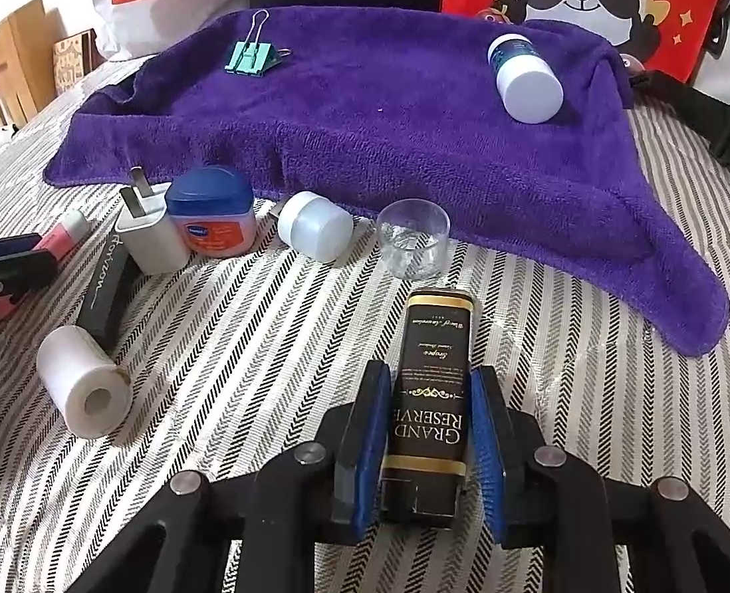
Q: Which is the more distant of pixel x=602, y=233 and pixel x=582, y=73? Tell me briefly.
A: Pixel x=582, y=73, I'd say.
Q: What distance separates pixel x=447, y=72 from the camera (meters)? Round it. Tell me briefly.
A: Close to 0.26 m.
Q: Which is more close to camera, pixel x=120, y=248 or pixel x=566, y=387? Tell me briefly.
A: The nearer one is pixel x=566, y=387.
